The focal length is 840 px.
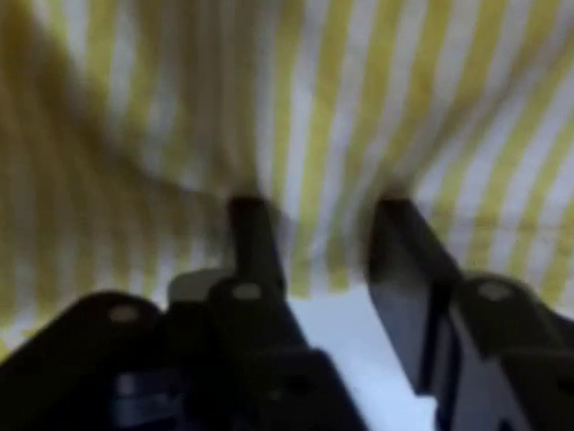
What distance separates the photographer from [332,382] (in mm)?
101

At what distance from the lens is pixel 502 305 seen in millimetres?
130

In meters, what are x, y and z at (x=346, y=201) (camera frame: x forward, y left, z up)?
(0.157, -0.010, 0.003)

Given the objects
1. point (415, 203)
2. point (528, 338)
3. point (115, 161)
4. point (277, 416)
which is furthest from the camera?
point (415, 203)

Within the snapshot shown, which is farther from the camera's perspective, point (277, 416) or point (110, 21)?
point (110, 21)

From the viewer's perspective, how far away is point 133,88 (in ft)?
0.442

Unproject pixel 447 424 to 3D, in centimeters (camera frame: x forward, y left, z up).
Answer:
(14.1, -2.5, -3.3)

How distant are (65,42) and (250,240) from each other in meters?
0.046

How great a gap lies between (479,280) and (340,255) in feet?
0.113

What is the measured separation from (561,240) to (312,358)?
0.276ft

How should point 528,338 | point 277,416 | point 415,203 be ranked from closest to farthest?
point 277,416
point 528,338
point 415,203

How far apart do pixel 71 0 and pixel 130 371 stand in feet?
0.186

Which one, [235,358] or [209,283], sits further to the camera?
[209,283]

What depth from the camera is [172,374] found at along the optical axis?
0.119 meters

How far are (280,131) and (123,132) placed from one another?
27 mm

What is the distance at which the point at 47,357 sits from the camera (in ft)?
0.354

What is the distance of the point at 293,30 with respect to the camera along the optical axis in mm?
138

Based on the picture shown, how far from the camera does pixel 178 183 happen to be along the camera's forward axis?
0.485 ft

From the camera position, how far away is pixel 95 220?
0.146 metres

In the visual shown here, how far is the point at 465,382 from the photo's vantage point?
132mm

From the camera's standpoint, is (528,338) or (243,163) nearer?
(528,338)

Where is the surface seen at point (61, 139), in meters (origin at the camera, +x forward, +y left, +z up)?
(0.139, 0.038, 0.013)

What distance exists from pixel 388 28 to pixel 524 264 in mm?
60
